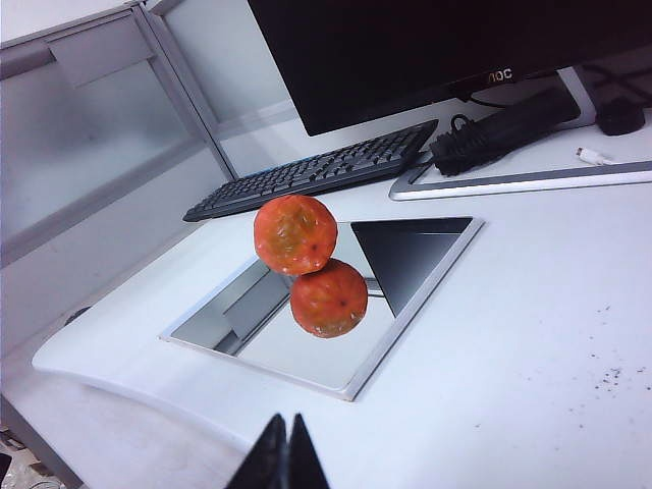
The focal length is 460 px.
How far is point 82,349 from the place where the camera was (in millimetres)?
515

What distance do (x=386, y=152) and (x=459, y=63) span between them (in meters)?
0.174

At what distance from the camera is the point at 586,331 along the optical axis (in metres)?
0.244

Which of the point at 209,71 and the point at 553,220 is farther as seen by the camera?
the point at 209,71

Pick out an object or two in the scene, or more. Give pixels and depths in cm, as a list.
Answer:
- black keyboard (317, 171): 65.9 cm

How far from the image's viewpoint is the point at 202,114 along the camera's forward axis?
101.1 cm

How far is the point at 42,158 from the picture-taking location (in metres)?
0.813

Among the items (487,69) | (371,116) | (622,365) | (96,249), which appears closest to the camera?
(622,365)

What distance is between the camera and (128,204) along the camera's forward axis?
0.913 metres

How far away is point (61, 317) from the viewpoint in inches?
31.79

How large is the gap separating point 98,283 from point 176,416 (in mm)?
610

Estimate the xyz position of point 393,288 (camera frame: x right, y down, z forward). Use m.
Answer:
(0.048, 0.035, 0.356)

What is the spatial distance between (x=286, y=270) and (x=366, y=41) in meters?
0.260

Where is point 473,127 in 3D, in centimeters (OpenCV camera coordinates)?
(15.1, -12.3, 49.8)

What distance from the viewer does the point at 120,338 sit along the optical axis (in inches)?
19.65

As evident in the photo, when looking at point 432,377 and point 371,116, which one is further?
point 371,116

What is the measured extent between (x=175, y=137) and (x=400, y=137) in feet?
1.876

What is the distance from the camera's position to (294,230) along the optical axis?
38.5 cm
